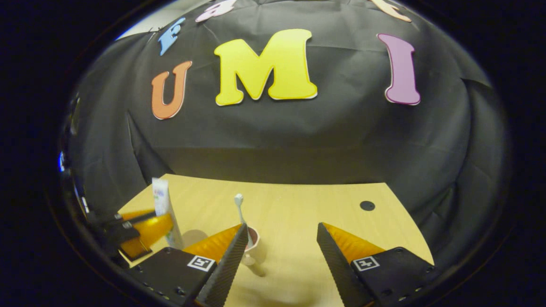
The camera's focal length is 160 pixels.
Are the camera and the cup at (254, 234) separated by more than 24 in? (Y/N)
N

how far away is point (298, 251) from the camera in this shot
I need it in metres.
Roughly 0.273 m.

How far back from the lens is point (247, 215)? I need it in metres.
The camera is 0.411 m from point (247, 215).

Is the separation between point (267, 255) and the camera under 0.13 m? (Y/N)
N

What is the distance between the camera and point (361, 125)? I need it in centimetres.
Approximately 39.7 cm.

